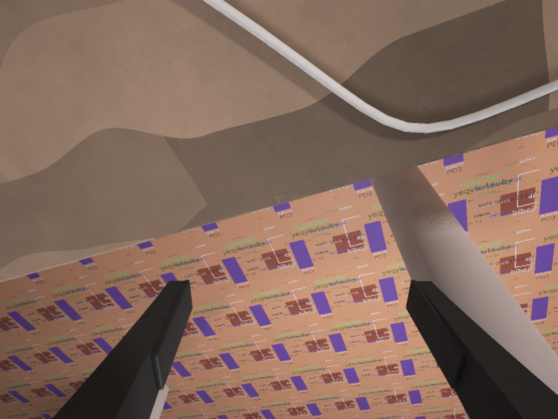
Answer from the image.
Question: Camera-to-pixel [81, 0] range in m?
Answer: 0.11

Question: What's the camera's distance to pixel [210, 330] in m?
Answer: 1.68

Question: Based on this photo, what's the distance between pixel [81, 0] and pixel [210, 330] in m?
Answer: 1.74

